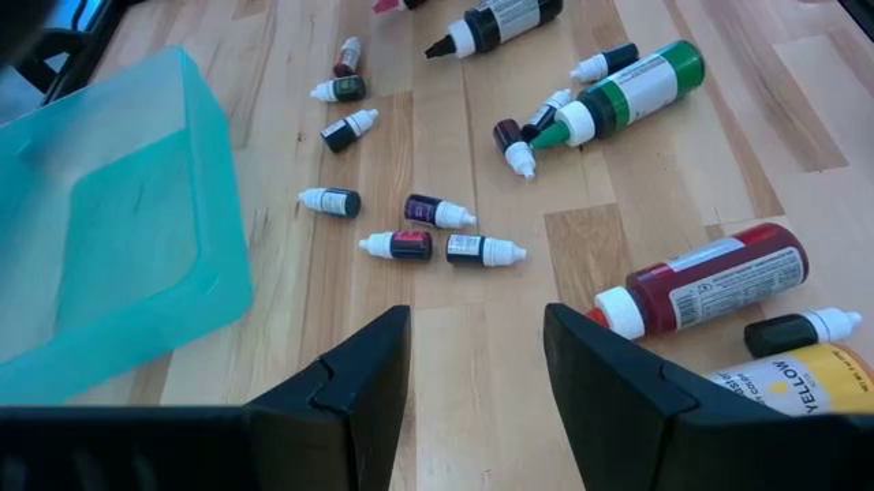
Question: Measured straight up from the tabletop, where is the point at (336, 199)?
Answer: The point at (336, 199) is 0.018 meters above the tabletop.

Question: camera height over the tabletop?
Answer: The lens's height over the tabletop is 0.250 meters.

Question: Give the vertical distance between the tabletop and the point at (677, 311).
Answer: Relative to the tabletop, the height of the point at (677, 311) is 0.027 meters.

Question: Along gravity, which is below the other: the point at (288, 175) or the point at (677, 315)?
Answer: The one that's lower is the point at (288, 175).

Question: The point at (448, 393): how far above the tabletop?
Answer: The point at (448, 393) is 0.000 meters above the tabletop.

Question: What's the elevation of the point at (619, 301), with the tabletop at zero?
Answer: Measured up from the tabletop, the point at (619, 301) is at 0.027 meters.

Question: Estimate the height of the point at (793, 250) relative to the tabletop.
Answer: Relative to the tabletop, the height of the point at (793, 250) is 0.033 meters.

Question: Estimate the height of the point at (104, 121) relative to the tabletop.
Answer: Measured up from the tabletop, the point at (104, 121) is at 0.038 meters.

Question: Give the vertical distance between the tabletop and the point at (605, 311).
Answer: Relative to the tabletop, the height of the point at (605, 311) is 0.024 meters.

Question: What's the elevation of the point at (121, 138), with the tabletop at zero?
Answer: The point at (121, 138) is 0.018 meters above the tabletop.

